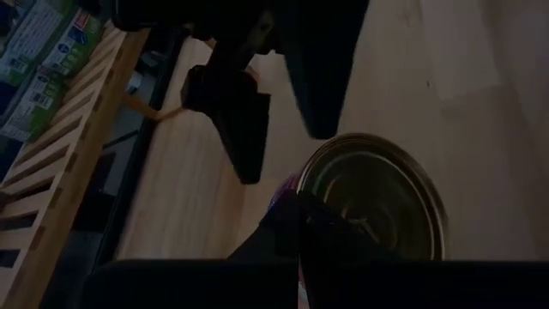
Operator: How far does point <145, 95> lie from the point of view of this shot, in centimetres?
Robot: 58.6
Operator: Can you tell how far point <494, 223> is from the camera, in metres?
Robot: 0.173
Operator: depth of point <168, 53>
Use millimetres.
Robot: 615
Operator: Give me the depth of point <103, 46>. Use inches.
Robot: 11.7
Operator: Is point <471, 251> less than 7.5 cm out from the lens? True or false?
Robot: false
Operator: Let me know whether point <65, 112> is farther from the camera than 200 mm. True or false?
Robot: true
